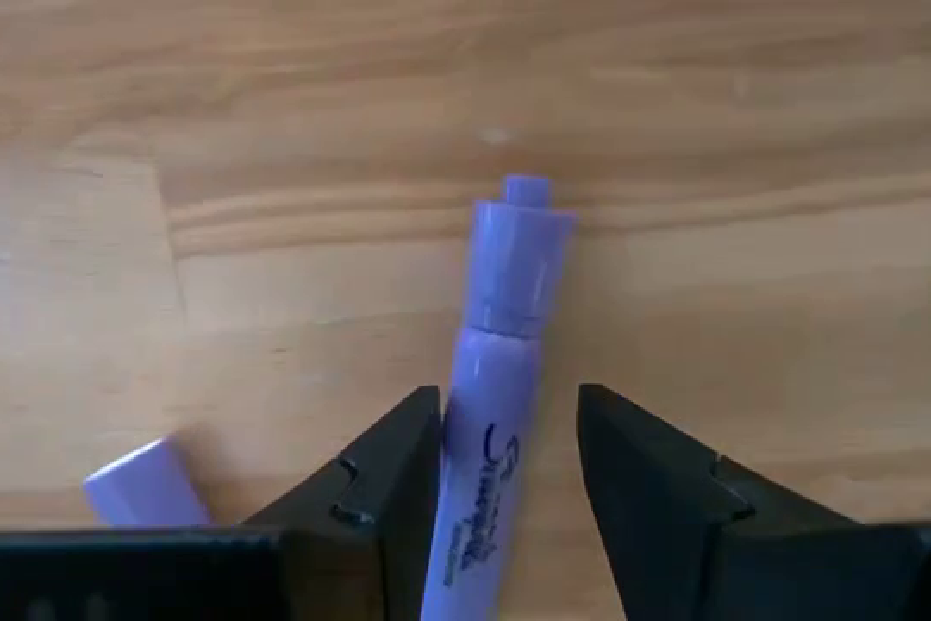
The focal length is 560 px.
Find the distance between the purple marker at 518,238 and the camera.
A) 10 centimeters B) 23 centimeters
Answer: A) 10 centimeters
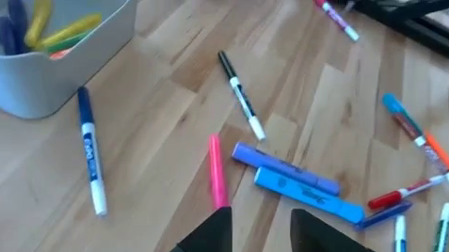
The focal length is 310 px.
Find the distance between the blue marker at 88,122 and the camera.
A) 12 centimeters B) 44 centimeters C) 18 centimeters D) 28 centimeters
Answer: D) 28 centimeters
